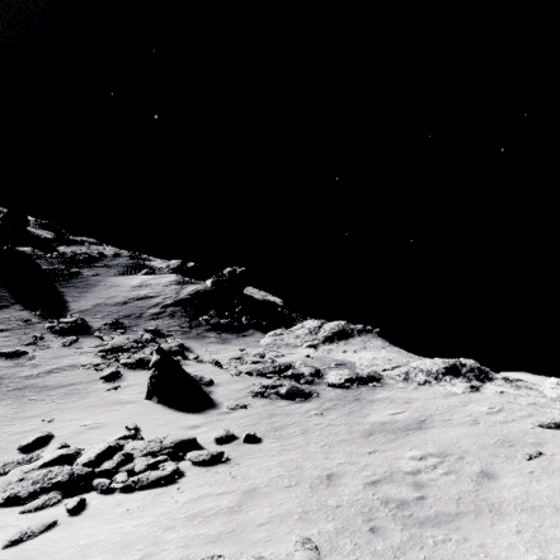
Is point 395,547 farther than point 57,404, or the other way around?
point 57,404

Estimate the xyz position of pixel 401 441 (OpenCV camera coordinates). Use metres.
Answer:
(4.15, 5.40, 14.28)

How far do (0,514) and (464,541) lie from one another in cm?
1067

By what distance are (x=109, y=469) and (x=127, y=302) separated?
26.3m

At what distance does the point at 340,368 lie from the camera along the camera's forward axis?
24.7 meters

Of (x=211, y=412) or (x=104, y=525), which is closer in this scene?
(x=104, y=525)

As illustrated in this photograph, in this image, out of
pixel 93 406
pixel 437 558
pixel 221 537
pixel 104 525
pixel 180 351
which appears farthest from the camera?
pixel 180 351

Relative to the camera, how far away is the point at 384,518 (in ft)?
30.2

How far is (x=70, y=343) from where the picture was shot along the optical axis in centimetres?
2883

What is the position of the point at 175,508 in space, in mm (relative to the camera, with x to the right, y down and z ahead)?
(-2378, 5238, 10159)

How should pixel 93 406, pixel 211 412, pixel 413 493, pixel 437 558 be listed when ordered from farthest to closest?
pixel 93 406
pixel 211 412
pixel 413 493
pixel 437 558

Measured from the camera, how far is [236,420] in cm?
1674

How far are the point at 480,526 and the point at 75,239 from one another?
59.0 meters

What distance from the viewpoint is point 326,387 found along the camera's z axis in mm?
21357

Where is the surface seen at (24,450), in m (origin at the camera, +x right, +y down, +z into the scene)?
(-8.82, 5.84, 15.22)

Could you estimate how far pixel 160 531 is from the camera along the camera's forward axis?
917 cm

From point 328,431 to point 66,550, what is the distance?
885 centimetres

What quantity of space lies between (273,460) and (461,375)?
13817 millimetres

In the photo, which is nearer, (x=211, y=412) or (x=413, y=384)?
(x=211, y=412)

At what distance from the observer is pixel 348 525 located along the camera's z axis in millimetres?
8917

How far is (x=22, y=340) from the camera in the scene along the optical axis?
95.0 feet

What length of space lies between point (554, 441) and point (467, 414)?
3355 millimetres

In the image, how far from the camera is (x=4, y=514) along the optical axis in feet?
35.6
